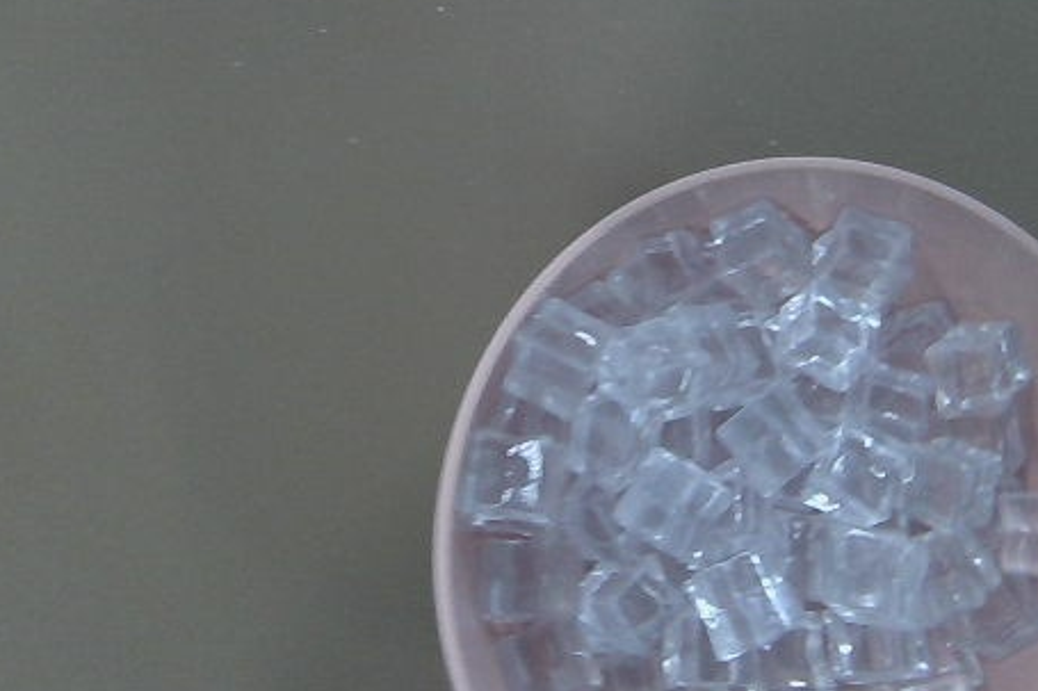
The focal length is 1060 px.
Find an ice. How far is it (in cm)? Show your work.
Pixel: (975, 363)
Endpoints: (935, 374), (1028, 365)
Size in the image = √((1028 − 935)² + (374 − 365)²) = 93 px
Physical size ≈ 2.8 cm
Depth = focal length × physical size ÷ size in the image = 1060 × 2.8 ÷ 93 = 31.9 cm
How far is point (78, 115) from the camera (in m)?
0.369
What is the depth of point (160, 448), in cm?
35.2
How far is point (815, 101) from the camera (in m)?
0.398
